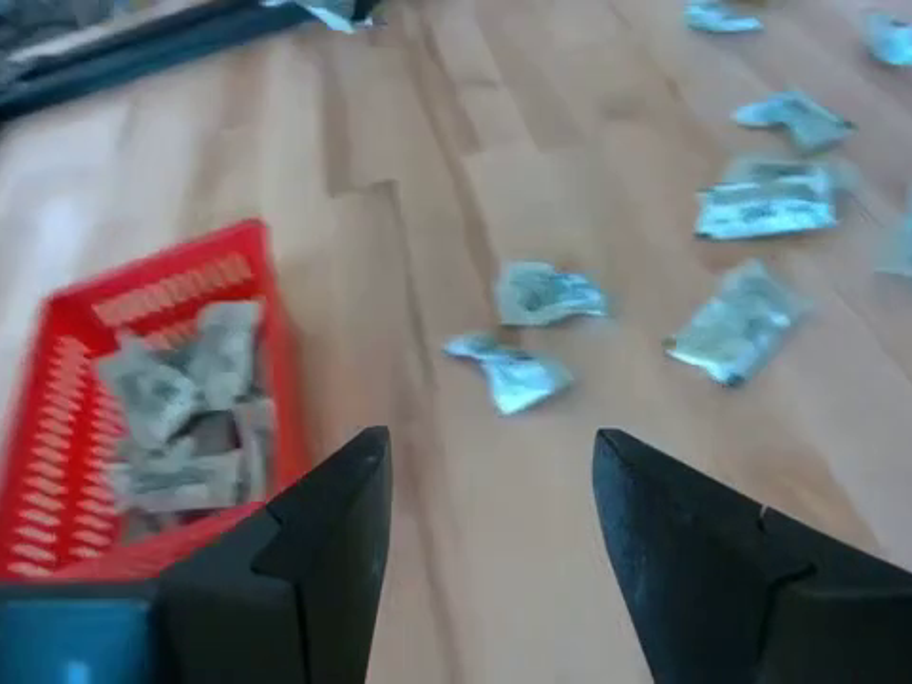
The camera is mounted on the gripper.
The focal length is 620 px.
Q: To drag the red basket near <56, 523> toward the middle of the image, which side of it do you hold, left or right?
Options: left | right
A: right
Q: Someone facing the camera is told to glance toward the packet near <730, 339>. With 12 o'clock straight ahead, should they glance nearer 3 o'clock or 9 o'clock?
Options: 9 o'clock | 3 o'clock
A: 9 o'clock
